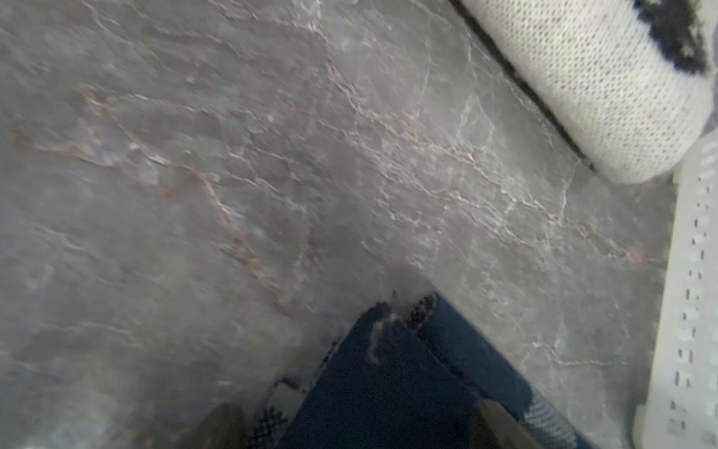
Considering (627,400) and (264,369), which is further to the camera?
(627,400)

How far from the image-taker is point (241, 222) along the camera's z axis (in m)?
0.10

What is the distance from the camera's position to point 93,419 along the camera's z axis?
81 millimetres

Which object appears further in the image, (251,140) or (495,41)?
(495,41)

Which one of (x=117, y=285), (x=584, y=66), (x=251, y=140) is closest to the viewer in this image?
(x=117, y=285)

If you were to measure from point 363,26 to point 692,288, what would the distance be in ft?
0.67

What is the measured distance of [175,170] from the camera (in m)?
0.10

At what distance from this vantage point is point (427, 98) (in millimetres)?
146

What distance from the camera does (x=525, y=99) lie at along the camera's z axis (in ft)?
0.57

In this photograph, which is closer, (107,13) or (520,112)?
(107,13)

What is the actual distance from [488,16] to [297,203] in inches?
4.58

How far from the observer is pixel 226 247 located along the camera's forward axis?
102 mm

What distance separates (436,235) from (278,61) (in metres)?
0.09

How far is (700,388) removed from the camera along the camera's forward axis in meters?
0.15

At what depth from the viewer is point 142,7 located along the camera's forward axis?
0.338 feet

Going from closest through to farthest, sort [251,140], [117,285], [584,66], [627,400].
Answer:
[117,285] → [251,140] → [584,66] → [627,400]

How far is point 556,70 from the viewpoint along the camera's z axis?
14.8 cm

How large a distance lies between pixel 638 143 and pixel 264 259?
17.2cm

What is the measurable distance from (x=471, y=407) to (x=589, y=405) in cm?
8.8

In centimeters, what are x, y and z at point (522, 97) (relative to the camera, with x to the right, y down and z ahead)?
(8.4, -6.1, 17.3)

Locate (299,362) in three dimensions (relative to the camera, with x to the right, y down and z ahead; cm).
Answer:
(-2.0, 4.2, 10.5)

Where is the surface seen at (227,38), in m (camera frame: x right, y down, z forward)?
(-0.046, -0.060, 0.113)

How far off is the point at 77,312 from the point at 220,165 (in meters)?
0.05
